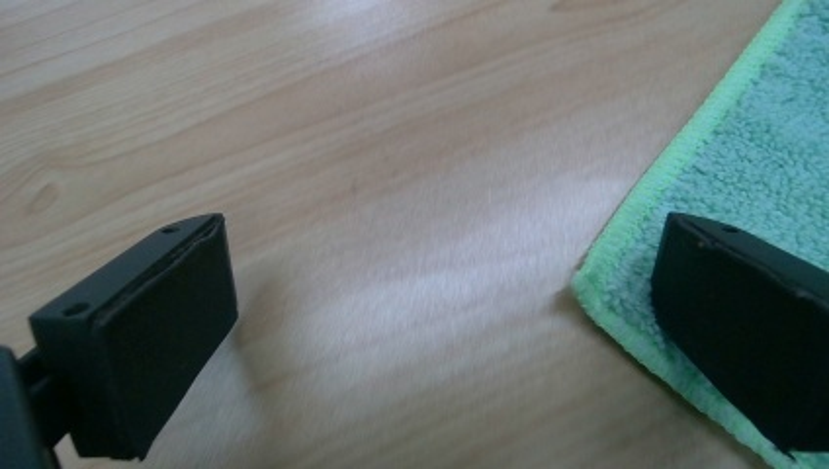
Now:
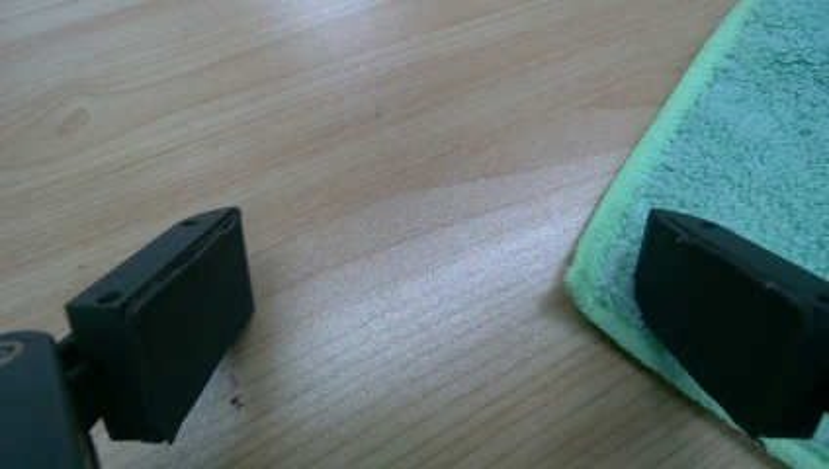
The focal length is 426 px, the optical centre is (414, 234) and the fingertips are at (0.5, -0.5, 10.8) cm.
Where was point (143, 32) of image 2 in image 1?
[116, 94]
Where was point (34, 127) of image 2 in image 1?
[3, 206]
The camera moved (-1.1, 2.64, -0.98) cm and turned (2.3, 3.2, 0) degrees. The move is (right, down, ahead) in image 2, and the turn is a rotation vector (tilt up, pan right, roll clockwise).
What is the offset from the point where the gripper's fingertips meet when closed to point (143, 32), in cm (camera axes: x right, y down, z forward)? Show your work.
In image 1: (116, 94)
Lens distortion: small
Corrected for the turn = (116, 94) rotated by (-2.3, -3.2, 0) degrees = (83, 107)
Parallax in y = 107 − 32 = 75 px
Pixels from centre = 107 − 234 = -127 px
Depth = (focal length × move down − pixels from centre × move ahead) / parallax = (426 × 2.64 − (-127) × (-0.98)) / 75 = (1124.64 − 124.46) / 75 = 1000.18 / 75 = 13.3 cm
Right of the camera ≈ -8.6 cm
Down from the camera ≈ -6.4 cm
From the fingertips = (right, down, depth) − fingertips = (-8.6, -6.4, 13.3) − (0.5, -0.5, 10.8) = (-9.1, -5.9, 2.5) cm
Would the fingertips close on that exact spot? no
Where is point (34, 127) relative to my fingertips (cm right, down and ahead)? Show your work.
In image 1: (3, 206)
Lens distortion: small
Corrected for the turn = (3, 206) rotated by (-2.3, -3.2, 0) degrees = (-45, 222)
Parallax in y = 222 − 127 = 95 px
Pixels from centre = 222 − 234 = -12 px
Depth = (focal length × move down − pixels from centre × move ahead) / parallax = (426 × 2.64 − (-12) × (-0.98)) / 95 = (1124.64 − 11.76) / 95 = 1112.88 / 95 = 11.7 cm
Right of the camera ≈ -10.6 cm
Down from the camera ≈ -3.0 cm
From the fingertips = (right, down, depth) − fingertips = (-10.6, -3.0, 11.7) − (0.5, -0.5, 10.8) = (-11.1, -2.5, 0.9) cm
Would the fingertips close on that exact spot? no
